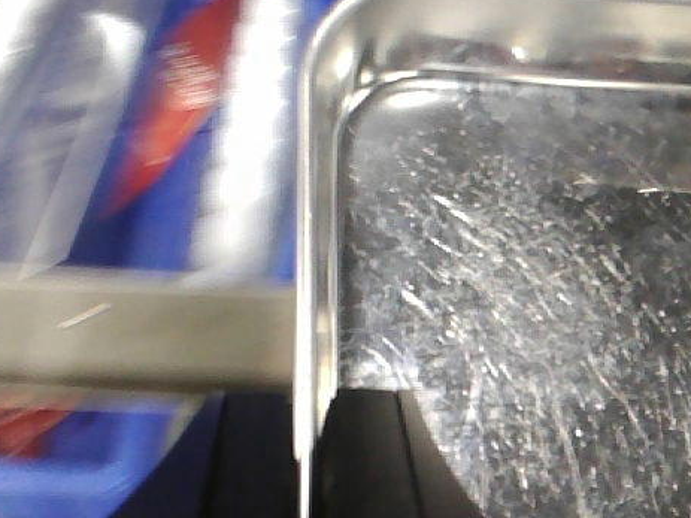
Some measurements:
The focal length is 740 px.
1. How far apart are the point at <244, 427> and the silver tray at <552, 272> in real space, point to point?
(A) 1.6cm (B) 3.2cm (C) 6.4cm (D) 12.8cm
D
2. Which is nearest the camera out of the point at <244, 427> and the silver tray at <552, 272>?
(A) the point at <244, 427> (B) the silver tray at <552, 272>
A
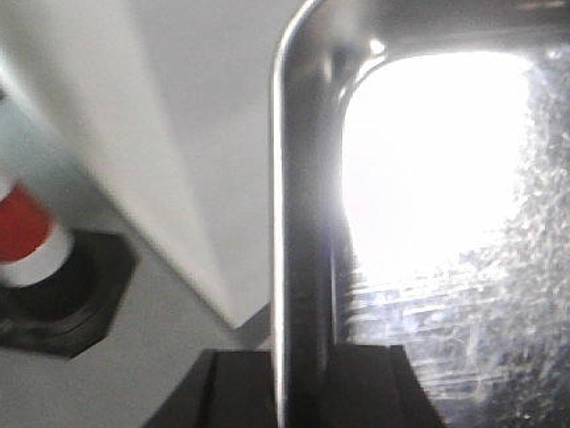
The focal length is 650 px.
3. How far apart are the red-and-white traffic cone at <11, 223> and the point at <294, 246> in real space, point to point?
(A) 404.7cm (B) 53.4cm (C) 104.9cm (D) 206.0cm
C
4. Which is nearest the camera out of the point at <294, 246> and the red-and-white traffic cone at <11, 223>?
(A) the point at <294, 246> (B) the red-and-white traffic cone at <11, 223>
A
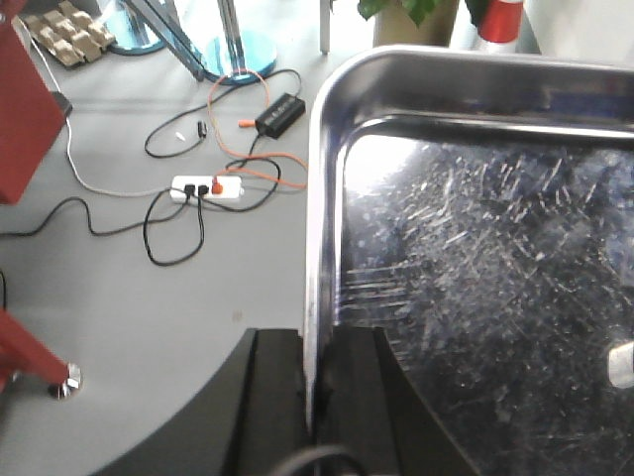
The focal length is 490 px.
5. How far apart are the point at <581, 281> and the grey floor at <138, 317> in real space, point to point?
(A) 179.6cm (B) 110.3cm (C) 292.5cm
B
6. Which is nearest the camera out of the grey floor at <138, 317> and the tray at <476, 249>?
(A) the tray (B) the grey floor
A
